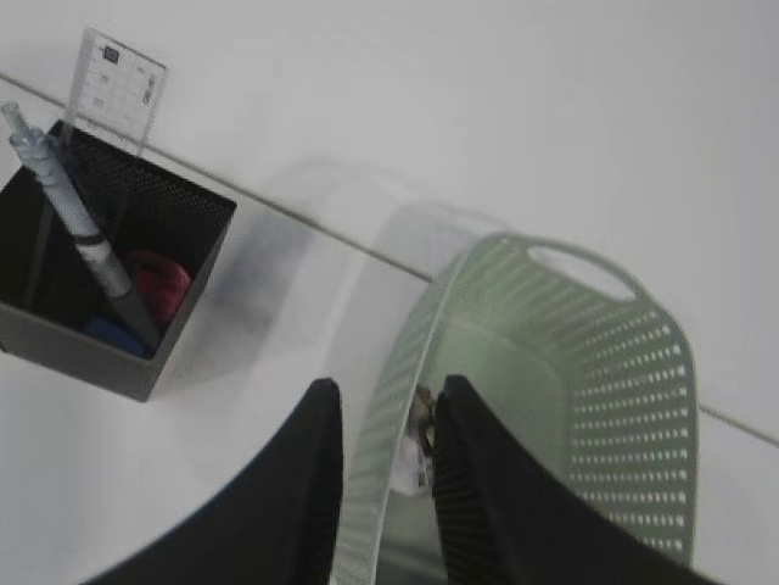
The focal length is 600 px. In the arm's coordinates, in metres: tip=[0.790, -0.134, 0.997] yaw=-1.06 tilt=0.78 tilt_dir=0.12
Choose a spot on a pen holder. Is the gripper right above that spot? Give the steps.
Pen holder: pixel (33, 323)
Going straight down, the gripper lands at: (235, 427)
Offset right in the image ≈ -0.082 m
Offset up in the image ≈ 0.032 m
Image right, in the arm's axes = (cos(yaw), sin(yaw)) = (cos(-1.06), sin(-1.06)) = (0.489, -0.872)
Image up, in the arm's axes = (-sin(yaw), cos(yaw)) = (0.872, 0.489)
Move = offset right × image right + offset up × image up = -0.082 × (0.489, -0.872) + 0.032 × (0.872, 0.489) = (-0.012, 0.087) m
Target = tip + move = (0.790, -0.134) + (-0.012, 0.087) = (0.778, -0.047) m
Distance to move = √((-0.012)² + 0.087²) = 0.088 m
Lined up (within 0.02 m)? 0.088 ≥ 0.02, so no
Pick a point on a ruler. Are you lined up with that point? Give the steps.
Ruler: pixel (117, 92)
Going straight down, the gripper lands at: (235, 427)
Offset right in the image ≈ -0.063 m
Offset up in the image ≈ 0.112 m
Image right, in the arm's axes = (cos(yaw), sin(yaw)) = (cos(-1.06), sin(-1.06)) = (0.489, -0.872)
Image up, in the arm's axes = (-sin(yaw), cos(yaw)) = (0.872, 0.489)
Move = offset right × image right + offset up × image up = -0.063 × (0.489, -0.872) + 0.112 × (0.872, 0.489) = (0.067, 0.110) m
Target = tip + move = (0.790, -0.134) + (0.067, 0.110) = (0.857, -0.024) m
Distance to move = √(0.067² + 0.110²) = 0.129 m
Lined up (within 0.02 m)? 0.129 ≥ 0.02, so no
